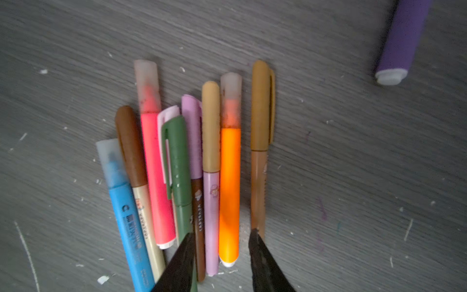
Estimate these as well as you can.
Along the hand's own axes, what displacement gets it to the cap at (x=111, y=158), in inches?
left 3.4, then up 0.9, then forward 1.9
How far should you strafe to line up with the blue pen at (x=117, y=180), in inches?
left 3.2
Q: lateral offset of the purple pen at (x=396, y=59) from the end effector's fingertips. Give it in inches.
right 4.4
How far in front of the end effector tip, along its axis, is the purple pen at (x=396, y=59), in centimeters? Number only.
5.3
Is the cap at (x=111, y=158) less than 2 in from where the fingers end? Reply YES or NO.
NO
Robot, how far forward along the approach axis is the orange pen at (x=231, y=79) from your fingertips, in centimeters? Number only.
6.1
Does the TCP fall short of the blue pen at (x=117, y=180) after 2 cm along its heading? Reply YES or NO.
YES
